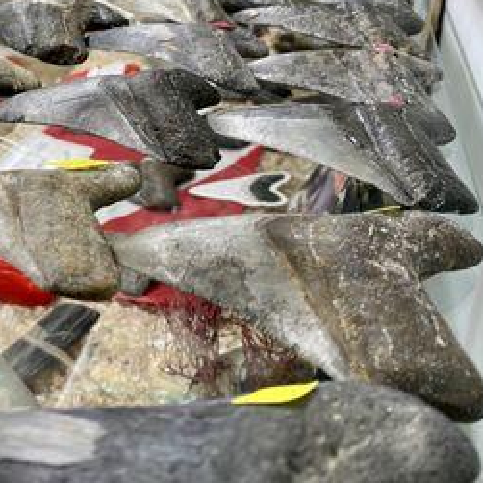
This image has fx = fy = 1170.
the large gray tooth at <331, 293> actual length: 11.7 cm
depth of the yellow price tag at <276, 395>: 32.2 cm
